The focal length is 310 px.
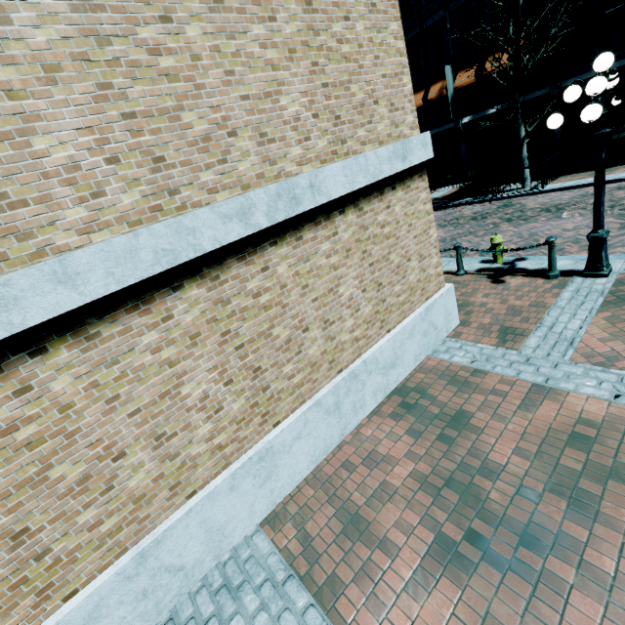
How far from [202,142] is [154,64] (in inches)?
25.7

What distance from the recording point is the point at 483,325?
592 cm

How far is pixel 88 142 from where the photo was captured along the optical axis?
2457mm

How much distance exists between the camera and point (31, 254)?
2332mm

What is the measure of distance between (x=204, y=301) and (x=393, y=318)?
10.1 ft

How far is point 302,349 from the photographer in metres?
4.01

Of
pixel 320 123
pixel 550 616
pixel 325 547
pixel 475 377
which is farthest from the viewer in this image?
pixel 475 377

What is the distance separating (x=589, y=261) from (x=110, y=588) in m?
8.67

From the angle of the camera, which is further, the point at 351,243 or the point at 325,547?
the point at 351,243

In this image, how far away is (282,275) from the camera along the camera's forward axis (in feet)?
12.1

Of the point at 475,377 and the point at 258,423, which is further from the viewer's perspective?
the point at 475,377

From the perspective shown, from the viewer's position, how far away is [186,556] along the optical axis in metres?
3.25

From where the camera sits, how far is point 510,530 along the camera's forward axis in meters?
2.93

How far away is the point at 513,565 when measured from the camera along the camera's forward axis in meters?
2.69

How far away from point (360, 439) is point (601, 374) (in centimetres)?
327

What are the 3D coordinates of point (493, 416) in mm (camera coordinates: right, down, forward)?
(2364, 1357, 4078)

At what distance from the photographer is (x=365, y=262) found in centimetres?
454

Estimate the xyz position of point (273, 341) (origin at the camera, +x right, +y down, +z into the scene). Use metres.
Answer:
(-0.46, 0.34, 3.73)

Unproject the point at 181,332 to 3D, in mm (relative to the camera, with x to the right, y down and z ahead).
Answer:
(-1286, 196, 3061)

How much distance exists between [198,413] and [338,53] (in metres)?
4.52

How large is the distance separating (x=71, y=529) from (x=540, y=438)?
15.8 ft

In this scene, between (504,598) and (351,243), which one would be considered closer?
(504,598)

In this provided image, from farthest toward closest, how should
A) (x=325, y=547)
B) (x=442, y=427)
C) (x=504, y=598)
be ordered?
(x=442, y=427), (x=325, y=547), (x=504, y=598)
